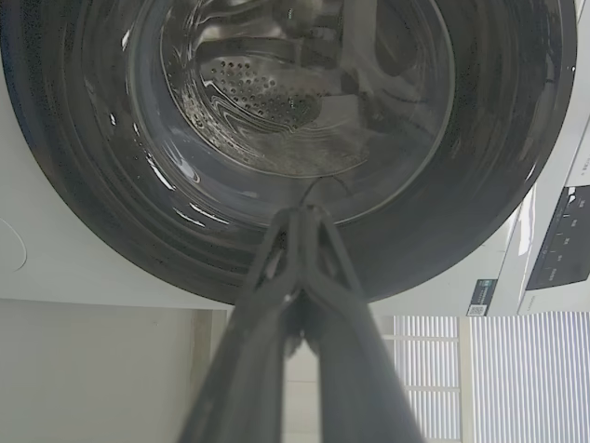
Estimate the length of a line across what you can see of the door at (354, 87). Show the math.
Physical span ~ 49.1 cm
Opposite edges: (7, 87), (569, 87)
Span in the image = 569 - 7 = 562 px
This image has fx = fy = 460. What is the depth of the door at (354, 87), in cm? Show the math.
Distance = focal length * physical span / span in the image = 460 * 49.1 / 562 = 40.2 cm
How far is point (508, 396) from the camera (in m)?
1.883
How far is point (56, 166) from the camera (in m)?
0.444
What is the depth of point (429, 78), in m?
0.443
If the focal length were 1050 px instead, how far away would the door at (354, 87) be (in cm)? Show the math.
Distance = focal length * physical span / span in the image = 1050 * 49.1 / 562 = 91.7 cm
